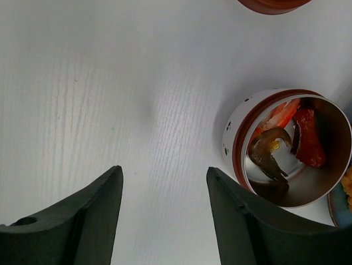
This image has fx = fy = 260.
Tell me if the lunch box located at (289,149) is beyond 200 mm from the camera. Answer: Yes.
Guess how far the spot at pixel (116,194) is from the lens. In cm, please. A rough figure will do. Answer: I'd estimate 13 cm.
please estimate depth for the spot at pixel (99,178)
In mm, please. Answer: The depth is 123 mm.
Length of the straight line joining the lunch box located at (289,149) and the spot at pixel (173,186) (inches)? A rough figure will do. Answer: Best guess: 5 in.
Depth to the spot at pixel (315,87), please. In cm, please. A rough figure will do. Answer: The spot at pixel (315,87) sits about 29 cm away.
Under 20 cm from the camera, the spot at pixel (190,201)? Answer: No.
